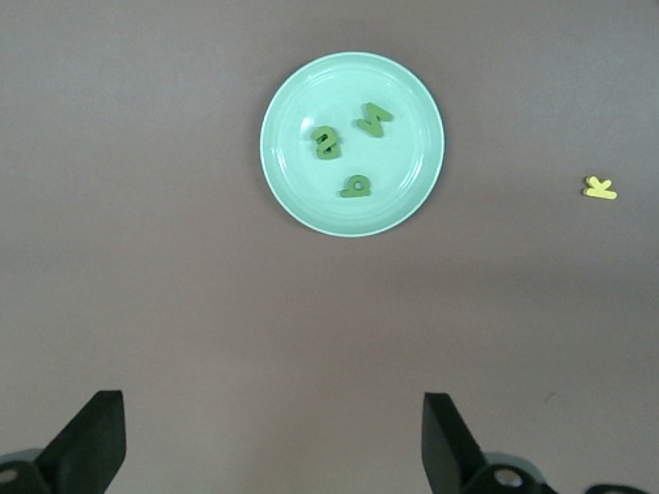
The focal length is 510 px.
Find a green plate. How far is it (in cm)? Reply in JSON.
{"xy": [281, 173], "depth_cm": 57.3}
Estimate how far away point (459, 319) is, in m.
0.612
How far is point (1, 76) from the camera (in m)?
0.580
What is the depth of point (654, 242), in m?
0.581
